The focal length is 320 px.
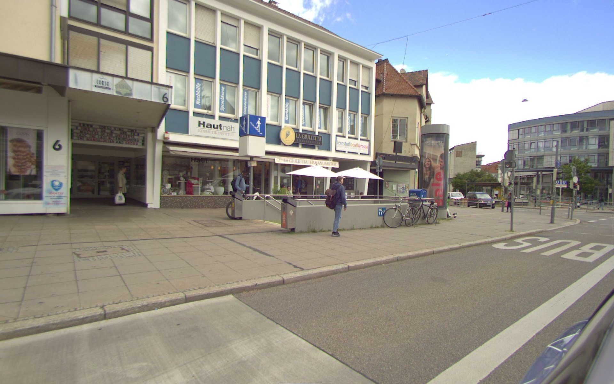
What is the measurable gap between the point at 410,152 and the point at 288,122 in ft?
39.3

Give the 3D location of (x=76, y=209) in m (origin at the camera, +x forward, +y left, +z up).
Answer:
(11.35, 8.10, -0.72)

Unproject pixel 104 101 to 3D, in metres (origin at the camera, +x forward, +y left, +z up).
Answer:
(9.76, 6.10, 2.55)

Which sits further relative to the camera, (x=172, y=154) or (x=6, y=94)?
(x=172, y=154)

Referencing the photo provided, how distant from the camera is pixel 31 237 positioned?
6.26m

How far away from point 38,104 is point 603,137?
8634 centimetres

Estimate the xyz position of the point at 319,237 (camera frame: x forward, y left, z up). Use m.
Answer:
(8.08, -0.42, -1.21)

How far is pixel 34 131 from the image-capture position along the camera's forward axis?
8786 millimetres

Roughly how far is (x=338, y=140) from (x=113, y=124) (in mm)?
12072

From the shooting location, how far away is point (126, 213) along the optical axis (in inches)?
431

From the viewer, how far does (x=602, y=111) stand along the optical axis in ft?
207

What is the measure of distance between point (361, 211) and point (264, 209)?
12.4 feet

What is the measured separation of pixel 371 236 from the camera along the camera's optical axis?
344 inches

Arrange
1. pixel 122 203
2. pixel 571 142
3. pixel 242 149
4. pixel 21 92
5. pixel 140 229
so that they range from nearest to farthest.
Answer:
pixel 140 229, pixel 21 92, pixel 242 149, pixel 122 203, pixel 571 142

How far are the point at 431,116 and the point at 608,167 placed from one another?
184 ft

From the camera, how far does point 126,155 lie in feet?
52.1

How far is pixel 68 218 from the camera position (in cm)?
866

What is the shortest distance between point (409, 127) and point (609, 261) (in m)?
19.3

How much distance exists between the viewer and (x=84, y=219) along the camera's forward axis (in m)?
8.73

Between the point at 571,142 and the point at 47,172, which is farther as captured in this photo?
the point at 571,142

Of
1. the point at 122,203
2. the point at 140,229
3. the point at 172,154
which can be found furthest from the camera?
the point at 172,154

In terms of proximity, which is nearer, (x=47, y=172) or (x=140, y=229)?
(x=140, y=229)

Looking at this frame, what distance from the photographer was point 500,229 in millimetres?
11431
